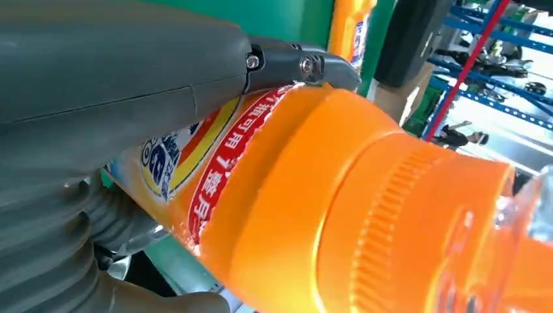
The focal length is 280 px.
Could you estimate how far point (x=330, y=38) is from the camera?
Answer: approximately 22.8 inches
